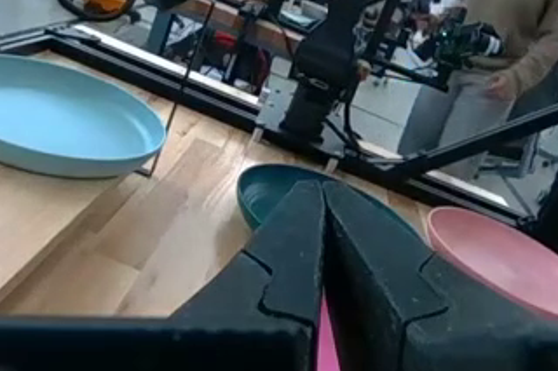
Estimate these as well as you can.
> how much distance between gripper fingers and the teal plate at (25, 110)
42.2 cm
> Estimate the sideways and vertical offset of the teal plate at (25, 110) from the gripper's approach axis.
22.1 cm left; 10.6 cm down
